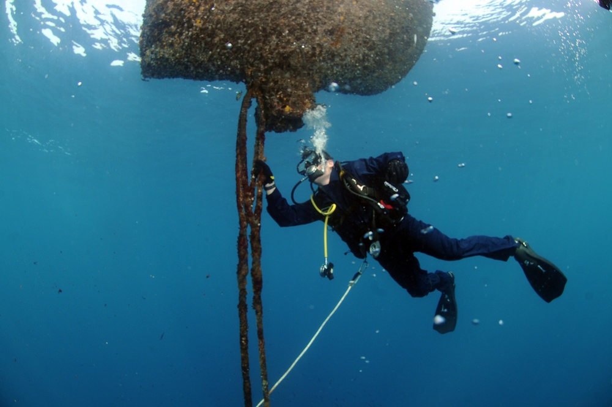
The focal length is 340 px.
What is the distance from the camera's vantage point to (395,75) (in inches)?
254

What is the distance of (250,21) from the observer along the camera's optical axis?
16.0 ft

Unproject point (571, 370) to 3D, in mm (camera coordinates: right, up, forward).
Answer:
(17427, -10929, 22500)

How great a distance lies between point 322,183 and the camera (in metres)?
5.48

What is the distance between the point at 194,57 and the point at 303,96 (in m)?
1.76

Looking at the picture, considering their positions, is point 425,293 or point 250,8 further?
point 425,293

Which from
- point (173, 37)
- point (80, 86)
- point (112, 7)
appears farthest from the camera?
point (80, 86)

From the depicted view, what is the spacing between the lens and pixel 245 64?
517 centimetres

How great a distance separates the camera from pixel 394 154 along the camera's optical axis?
4.97 meters

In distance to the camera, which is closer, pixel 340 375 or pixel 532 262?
pixel 532 262

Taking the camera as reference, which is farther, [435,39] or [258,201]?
[435,39]

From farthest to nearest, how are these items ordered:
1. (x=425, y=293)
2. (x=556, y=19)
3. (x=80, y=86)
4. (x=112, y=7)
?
(x=80, y=86) > (x=556, y=19) > (x=112, y=7) > (x=425, y=293)

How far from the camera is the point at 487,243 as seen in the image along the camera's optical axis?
5590 millimetres

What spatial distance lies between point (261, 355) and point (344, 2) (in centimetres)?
496

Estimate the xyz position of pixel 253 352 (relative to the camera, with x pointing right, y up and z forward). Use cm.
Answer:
(-320, -897, 2075)

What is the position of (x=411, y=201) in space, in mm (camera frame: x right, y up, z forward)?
(12463, 253, 40531)

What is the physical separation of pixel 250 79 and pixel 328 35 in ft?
4.45

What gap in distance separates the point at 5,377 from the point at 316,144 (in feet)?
65.3

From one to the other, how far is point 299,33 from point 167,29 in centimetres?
200

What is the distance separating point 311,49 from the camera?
5.14 m

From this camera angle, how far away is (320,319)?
4347 cm

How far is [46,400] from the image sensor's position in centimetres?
1928

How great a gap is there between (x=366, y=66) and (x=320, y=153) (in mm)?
1791
